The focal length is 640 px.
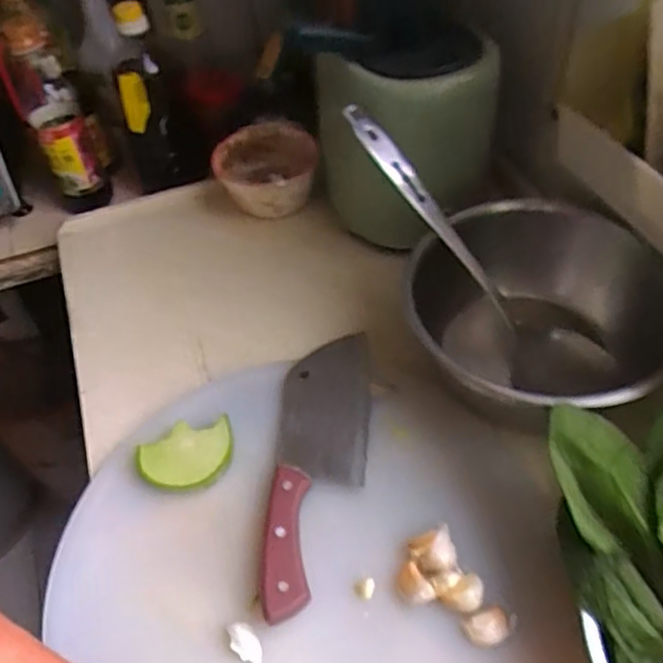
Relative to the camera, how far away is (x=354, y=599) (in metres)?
0.464

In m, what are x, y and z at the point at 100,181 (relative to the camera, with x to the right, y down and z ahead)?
(-0.300, -0.195, 0.823)

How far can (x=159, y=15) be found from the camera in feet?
2.620

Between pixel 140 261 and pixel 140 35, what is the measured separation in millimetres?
259

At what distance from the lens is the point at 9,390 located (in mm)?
1022

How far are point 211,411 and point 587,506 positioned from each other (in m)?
0.316

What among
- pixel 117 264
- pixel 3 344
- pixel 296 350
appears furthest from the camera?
pixel 3 344

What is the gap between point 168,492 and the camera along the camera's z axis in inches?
20.74

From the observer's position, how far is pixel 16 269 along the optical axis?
820mm

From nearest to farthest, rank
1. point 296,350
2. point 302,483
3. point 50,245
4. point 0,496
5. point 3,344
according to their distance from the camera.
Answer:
point 302,483, point 296,350, point 50,245, point 3,344, point 0,496

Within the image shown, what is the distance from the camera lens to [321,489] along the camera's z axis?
0.517 metres

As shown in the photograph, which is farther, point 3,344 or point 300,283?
point 3,344

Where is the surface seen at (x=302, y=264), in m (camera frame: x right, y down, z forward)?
(-0.031, -0.073, 0.692)

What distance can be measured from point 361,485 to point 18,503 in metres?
0.921

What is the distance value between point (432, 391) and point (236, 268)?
0.272 metres

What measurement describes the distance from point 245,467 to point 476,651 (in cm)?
22.4

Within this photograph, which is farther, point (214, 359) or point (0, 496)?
point (0, 496)

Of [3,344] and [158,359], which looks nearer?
[158,359]

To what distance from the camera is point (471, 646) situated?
43.7cm

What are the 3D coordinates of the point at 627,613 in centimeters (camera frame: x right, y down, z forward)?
(17.7, 16.8, 37.9)

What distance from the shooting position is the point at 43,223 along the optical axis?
83.7 cm

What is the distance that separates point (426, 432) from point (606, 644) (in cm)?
21.5

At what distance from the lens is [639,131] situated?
1.612 feet
